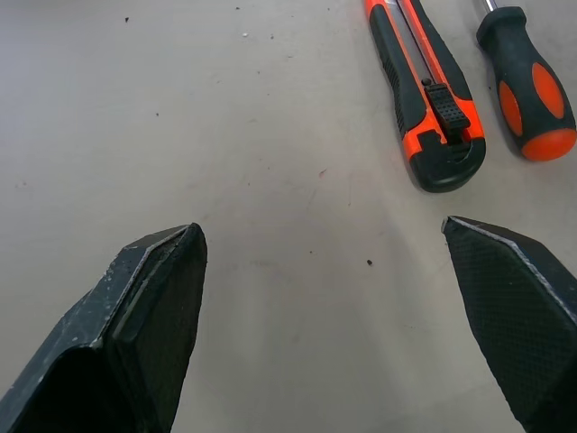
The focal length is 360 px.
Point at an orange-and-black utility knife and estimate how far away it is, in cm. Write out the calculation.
Position in the image: (437, 117)
Endpoints: (394, 99), (464, 79)
Size in the image = √((464 - 394)² + (99 - 79)²) = 73 px
Physical size ≈ 3.4 cm
Depth = focal length × physical size / size in the image = 360 × 3.4 / 73 = 16.8 cm
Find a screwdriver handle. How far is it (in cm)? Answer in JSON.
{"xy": [534, 101], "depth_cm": 16.3}
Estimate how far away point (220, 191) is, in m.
0.172
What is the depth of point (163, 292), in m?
0.067
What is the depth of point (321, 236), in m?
0.162
